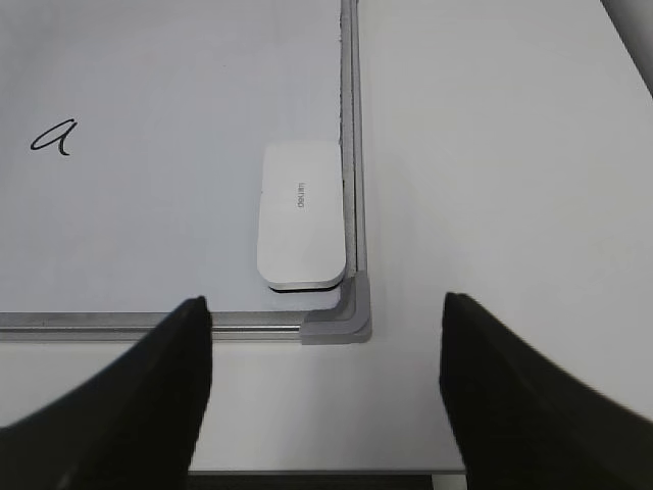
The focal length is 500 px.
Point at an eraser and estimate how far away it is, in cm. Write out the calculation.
Location: (301, 214)
Edges: (258, 216), (344, 216)
Size in pixels = 344 - 258 = 86 px
Real size: about 6.5 cm
Distance from the camera = focal length * real size / size in pixels = 500 * 6.5 / 86 = 37.8 cm
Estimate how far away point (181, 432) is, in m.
0.097
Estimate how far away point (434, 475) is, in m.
0.295
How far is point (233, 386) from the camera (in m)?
0.328
